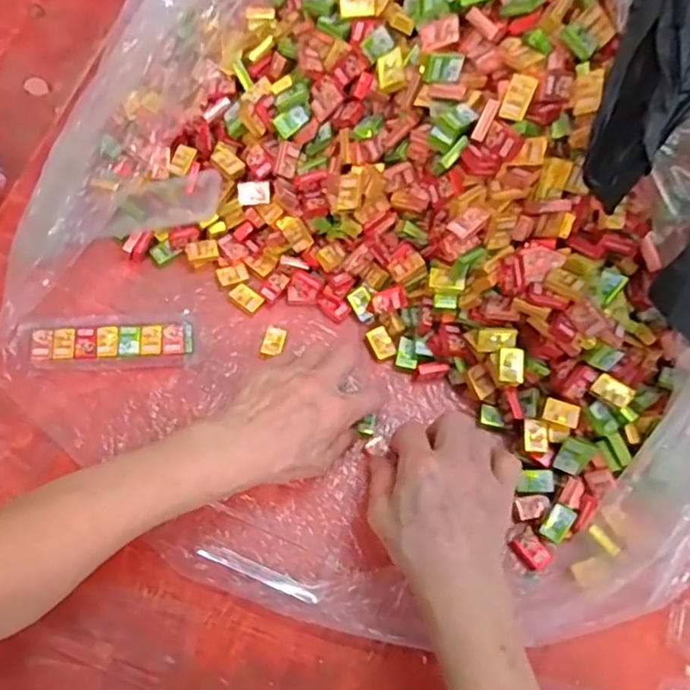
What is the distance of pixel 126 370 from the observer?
0.46 metres

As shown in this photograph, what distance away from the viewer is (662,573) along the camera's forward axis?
42.4 centimetres

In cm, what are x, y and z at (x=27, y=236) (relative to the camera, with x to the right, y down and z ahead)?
(-24.9, -8.4, 45.4)

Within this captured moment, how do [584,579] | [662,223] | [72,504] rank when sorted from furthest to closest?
1. [662,223]
2. [584,579]
3. [72,504]

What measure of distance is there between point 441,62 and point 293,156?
0.12 meters

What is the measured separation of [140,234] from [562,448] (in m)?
0.37

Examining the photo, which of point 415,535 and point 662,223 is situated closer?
point 415,535

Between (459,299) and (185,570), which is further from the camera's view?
(459,299)

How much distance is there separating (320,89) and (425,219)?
0.417ft

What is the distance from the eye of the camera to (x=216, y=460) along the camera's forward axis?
1.207ft

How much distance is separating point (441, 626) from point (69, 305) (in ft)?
1.23

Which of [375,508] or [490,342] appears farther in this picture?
[490,342]

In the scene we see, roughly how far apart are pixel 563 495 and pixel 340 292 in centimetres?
22.8

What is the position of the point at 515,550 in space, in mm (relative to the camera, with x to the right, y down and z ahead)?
(121, 154, 456)

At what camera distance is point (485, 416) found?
49.3 cm

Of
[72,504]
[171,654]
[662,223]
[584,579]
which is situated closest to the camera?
[72,504]

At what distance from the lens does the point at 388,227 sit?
1.665ft

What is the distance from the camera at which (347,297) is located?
1.695ft

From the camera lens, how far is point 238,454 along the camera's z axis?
375 millimetres

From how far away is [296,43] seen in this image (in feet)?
1.71

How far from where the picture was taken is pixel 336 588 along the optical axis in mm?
409

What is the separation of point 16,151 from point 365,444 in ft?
1.36

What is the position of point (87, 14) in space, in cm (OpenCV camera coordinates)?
(-26.4, -32.7, 62.7)
